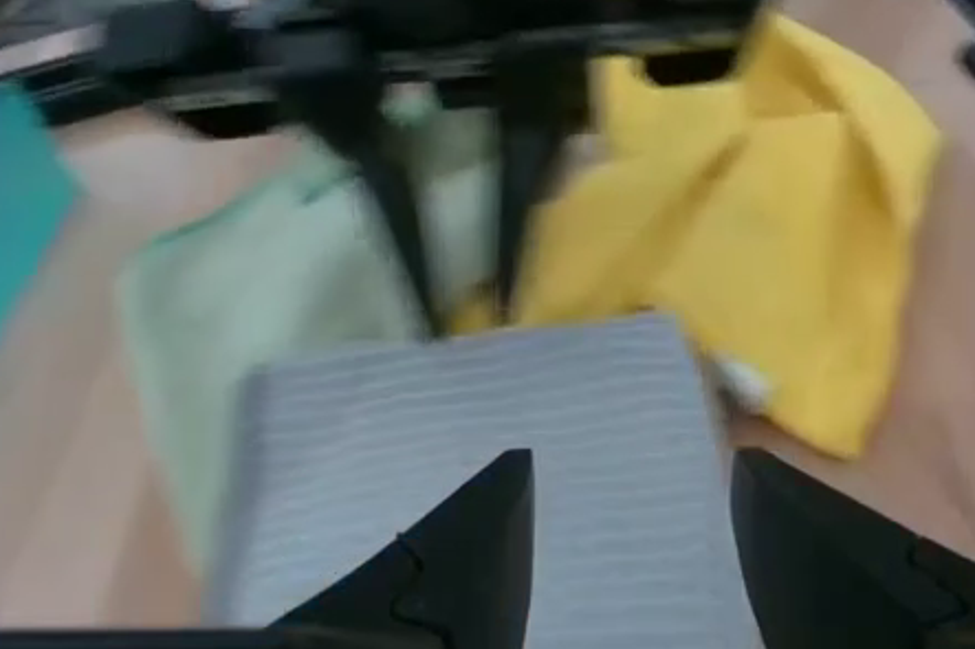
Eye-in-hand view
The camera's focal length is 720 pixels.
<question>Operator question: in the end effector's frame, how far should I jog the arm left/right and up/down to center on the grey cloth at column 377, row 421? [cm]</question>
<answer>left 7.6 centimetres and down 4.6 centimetres</answer>
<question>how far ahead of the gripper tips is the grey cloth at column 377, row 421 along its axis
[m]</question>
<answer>0.123 metres</answer>
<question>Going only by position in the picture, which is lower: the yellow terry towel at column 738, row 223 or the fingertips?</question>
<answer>the fingertips</answer>
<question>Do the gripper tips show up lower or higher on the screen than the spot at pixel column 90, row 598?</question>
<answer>higher</answer>
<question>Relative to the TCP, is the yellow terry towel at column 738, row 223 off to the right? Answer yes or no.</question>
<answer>yes</answer>
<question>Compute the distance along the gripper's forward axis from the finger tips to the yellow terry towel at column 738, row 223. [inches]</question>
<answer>6.7 inches</answer>
